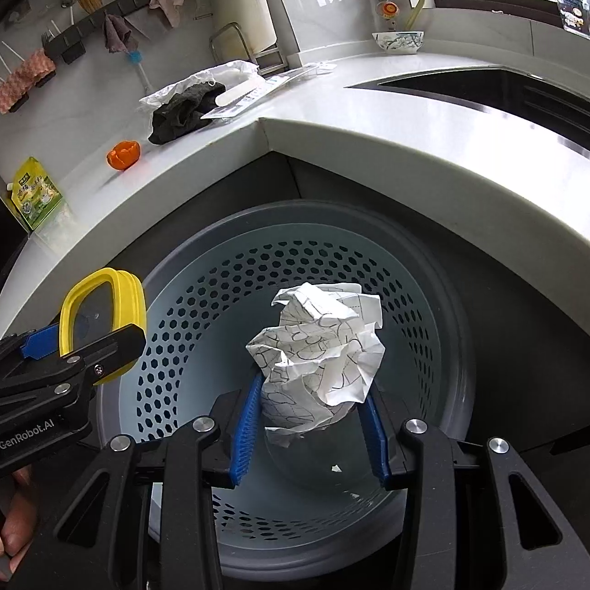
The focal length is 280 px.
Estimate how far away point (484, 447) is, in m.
0.06
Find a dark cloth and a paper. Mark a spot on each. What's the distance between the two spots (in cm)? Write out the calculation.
Dark cloth: pixel (176, 118), depth ≈ 23.3 cm
Paper: pixel (319, 362), depth ≈ 9.7 cm
Offset across the image ≈ 27.3 cm
Depth offset = 23.3 − 9.7 = 13.6 cm
Total distance = √(offset across the image² + depth offset²) = √(27.3² + 13.6²) = 30.5 cm
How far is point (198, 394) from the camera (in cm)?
28.0
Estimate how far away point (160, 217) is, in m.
0.21
